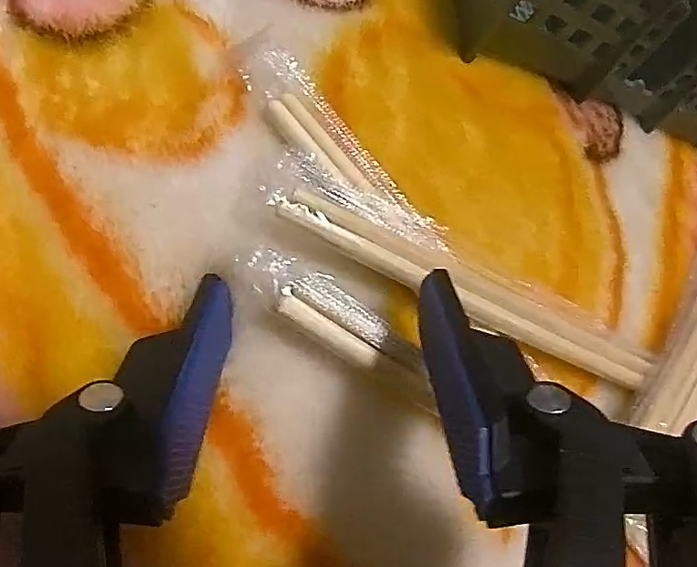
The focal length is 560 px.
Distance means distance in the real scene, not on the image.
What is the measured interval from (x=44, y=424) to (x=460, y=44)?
184mm

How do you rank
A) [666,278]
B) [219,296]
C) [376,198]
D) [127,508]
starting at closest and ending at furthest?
[127,508] → [219,296] → [376,198] → [666,278]

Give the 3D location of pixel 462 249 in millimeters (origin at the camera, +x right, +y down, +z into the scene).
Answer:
(32, -9, 156)

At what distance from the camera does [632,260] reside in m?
0.191

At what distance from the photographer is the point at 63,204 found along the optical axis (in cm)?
11.1

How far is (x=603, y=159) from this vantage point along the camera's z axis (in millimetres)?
205

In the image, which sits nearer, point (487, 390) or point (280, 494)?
point (487, 390)

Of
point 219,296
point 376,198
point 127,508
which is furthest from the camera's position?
point 376,198

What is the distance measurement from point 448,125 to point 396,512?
116mm

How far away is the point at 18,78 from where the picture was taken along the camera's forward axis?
0.375 ft

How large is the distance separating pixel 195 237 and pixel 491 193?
3.64 inches

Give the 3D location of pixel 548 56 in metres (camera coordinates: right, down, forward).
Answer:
(0.080, -0.085, 0.197)

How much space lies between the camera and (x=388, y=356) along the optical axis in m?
0.132

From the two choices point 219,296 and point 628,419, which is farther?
point 628,419

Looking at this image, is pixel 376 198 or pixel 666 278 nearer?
pixel 376 198

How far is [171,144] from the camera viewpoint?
128 millimetres

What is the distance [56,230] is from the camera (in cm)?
10.9

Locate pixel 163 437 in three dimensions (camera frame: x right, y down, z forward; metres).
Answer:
(-0.026, 0.023, 0.076)

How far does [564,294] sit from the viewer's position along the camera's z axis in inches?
6.59

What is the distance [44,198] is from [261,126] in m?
0.059

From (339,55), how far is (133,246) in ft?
0.294

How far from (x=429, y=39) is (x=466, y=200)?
0.065 meters

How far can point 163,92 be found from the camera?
132mm
